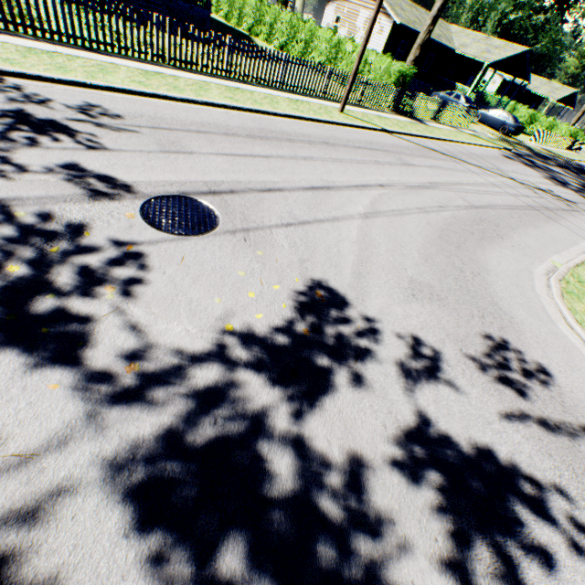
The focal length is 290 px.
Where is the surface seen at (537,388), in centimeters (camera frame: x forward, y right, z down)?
(402, 336, 131)

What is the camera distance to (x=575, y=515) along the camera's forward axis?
288 centimetres

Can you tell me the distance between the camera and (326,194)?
6547 mm

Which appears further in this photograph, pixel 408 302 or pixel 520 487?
pixel 408 302

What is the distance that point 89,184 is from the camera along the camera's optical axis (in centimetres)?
435

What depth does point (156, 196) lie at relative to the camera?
4633 millimetres

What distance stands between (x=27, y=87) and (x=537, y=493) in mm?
10594

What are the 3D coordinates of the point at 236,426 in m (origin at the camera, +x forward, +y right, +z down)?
(2.54, -0.49, 1.17)

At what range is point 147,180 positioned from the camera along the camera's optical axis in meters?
4.88

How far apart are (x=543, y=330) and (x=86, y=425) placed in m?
6.64

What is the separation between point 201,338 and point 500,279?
609cm

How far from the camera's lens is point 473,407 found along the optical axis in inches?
136

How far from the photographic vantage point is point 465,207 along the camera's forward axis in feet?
29.0

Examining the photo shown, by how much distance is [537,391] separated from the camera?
3967mm

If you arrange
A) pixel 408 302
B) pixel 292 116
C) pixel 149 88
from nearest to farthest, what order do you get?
1. pixel 408 302
2. pixel 149 88
3. pixel 292 116

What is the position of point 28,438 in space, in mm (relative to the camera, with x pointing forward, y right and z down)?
(2086, -1881, 1040)

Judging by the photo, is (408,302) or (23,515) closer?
(23,515)

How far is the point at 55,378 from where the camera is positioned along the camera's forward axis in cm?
240

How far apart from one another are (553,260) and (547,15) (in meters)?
87.2

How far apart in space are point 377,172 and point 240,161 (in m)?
4.38

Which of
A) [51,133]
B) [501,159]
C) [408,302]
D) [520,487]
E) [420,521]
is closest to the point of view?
[420,521]

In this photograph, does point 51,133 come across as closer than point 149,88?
Yes

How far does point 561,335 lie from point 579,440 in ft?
7.58
